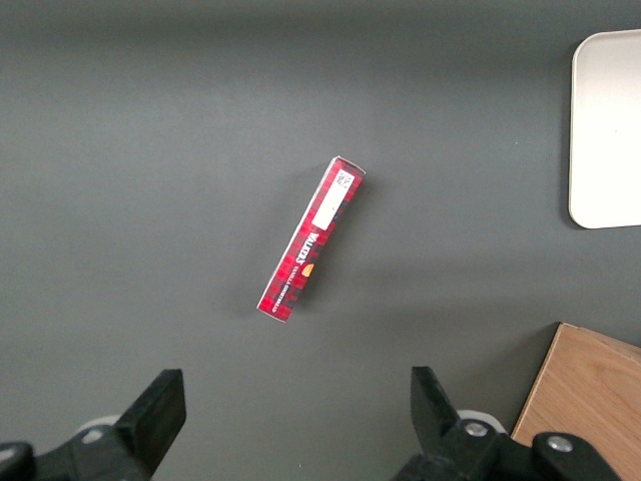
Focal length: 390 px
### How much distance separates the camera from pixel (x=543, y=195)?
about 55.2 centimeters

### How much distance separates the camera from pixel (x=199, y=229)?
about 55.0 centimeters

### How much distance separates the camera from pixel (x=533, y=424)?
about 58.6 centimeters

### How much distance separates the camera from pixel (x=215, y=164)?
about 53.6 centimeters

